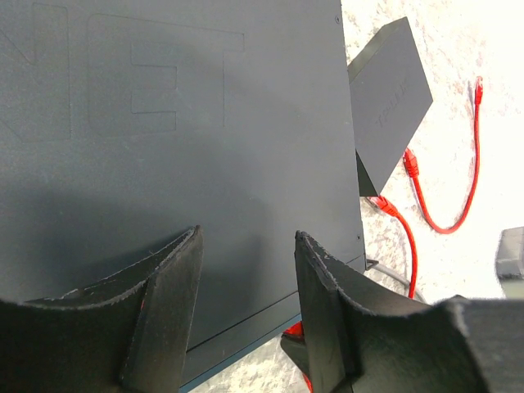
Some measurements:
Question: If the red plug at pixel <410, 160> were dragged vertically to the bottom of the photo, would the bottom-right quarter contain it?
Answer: yes

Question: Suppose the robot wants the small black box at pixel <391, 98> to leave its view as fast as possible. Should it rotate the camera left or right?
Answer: left

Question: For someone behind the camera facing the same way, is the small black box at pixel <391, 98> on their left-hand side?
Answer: no

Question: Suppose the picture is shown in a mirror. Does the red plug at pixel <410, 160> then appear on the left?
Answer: yes

